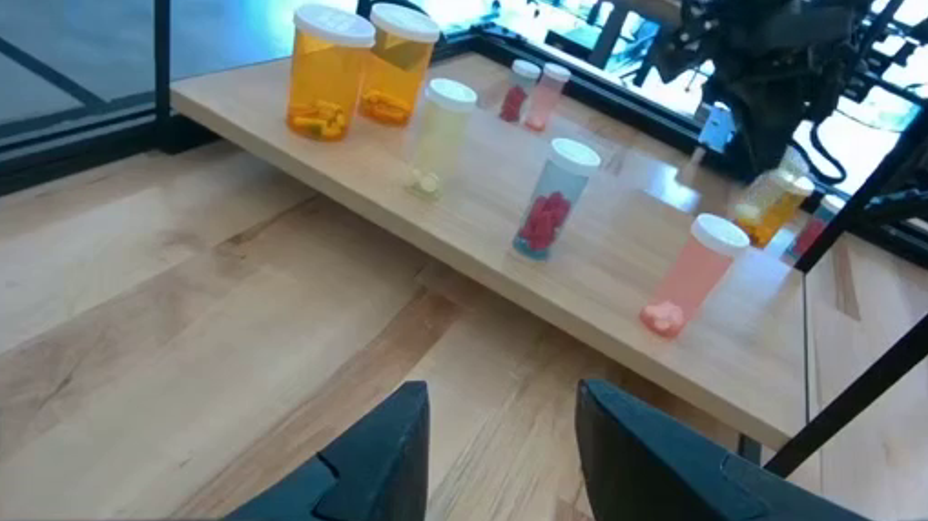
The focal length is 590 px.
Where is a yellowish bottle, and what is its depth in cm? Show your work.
Location: (449, 106)
Edge pixels: (420, 194), (456, 83)
Size in the image = sqrt((456 - 420)**2 + (194 - 83)**2) = 117 px
True size ~ 6.3 cm
Depth = focal length * true size / size in the image = 590 * 6.3 / 117 = 31.8 cm
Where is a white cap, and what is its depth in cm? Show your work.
Location: (327, 22)
Edge pixels: (296, 13), (372, 38)
Size in the image = sqrt((372 - 296)**2 + (38 - 13)**2) = 80 px
True size ~ 4.2 cm
Depth = focal length * true size / size in the image = 590 * 4.2 / 80 = 31.0 cm
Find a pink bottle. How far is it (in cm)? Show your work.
Location: (717, 243)
Edge pixels: (647, 327), (729, 222)
Size in the image = sqrt((729 - 647)**2 + (327 - 222)**2) = 133 px
True size ~ 6.4 cm
Depth = focal length * true size / size in the image = 590 * 6.4 / 133 = 28.4 cm
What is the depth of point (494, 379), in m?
0.308
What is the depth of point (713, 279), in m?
0.283
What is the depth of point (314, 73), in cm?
32.7
